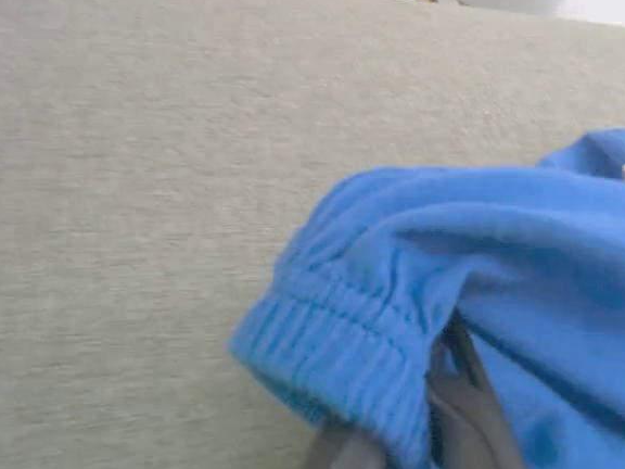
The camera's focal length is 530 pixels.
[request] Camera-to-point at (x=308, y=346) range? Reply in plain English.
[reply] The depth is 0.086 meters.
[request] depth from camera for the point at (x=585, y=451)
Reply in plain English.
[reply] Roughly 0.106 meters from the viewpoint.
[request] Need depth of the point at (x=435, y=28) from the camera. Reply in plain English.
[reply] Somewhere near 0.301 meters.
[request] Checking: how far is the point at (x=272, y=71) from my camera right now? Reply in plain English.
[reply] Approximately 0.247 meters.
[request] Please tell me whether the point at (x=250, y=230) or the point at (x=259, y=27) is farther from the camera. Reply in plain English.
[reply] I think the point at (x=259, y=27).
[request] What is the Euclidean distance between the point at (x=308, y=346) and the point at (x=272, y=71)? Reply in plain English.
[reply] About 0.186 meters, straight-line.
[request] what depth is the point at (x=1, y=117) at
Reply in plain English.
[reply] Depth: 0.205 meters.
[request] Can you measure the point at (x=585, y=451) to the point at (x=435, y=28)? Reply in plain English.
[reply] They're about 0.255 meters apart.
